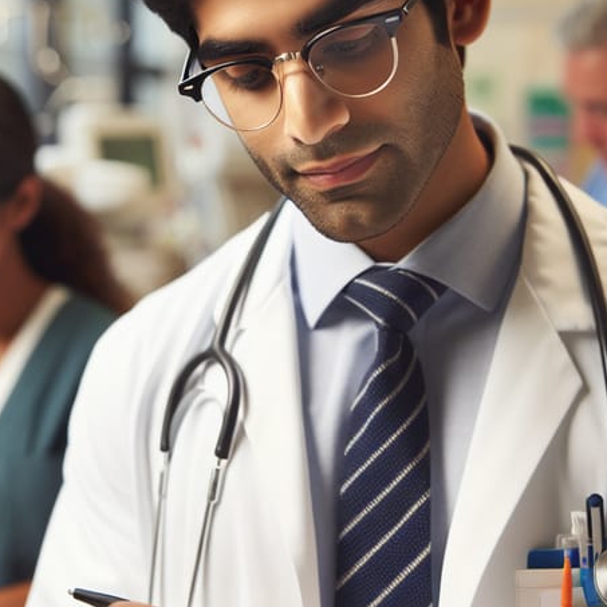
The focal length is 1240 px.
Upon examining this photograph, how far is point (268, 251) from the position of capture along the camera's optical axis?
1.33 metres

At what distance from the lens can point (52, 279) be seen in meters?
2.05

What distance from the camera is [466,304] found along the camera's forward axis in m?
1.21

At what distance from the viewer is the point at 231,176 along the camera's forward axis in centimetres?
342

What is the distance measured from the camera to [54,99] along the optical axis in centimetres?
425

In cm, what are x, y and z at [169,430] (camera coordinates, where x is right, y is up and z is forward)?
(-13, -12, 123)

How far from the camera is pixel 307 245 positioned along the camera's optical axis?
127 centimetres

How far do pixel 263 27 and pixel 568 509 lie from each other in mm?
508

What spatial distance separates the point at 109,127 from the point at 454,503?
8.85 feet

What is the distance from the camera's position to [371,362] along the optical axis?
1208mm

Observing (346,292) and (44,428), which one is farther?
(44,428)

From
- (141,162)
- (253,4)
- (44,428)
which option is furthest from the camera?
(141,162)

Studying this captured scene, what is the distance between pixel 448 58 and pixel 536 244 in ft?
0.68

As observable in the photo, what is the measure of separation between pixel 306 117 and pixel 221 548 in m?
0.42

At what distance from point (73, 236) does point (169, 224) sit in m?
1.77

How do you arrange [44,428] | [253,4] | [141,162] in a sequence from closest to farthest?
1. [253,4]
2. [44,428]
3. [141,162]

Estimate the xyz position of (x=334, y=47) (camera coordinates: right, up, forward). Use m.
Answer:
(0.03, 0.22, 1.07)

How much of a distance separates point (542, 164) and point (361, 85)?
0.29 meters

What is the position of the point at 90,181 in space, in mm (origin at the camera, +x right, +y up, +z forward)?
(-567, 324, 3306)

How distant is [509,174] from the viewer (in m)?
1.24

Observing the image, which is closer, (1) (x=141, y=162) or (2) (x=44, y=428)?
(2) (x=44, y=428)

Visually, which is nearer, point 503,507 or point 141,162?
point 503,507

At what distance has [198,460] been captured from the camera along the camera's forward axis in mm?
1219
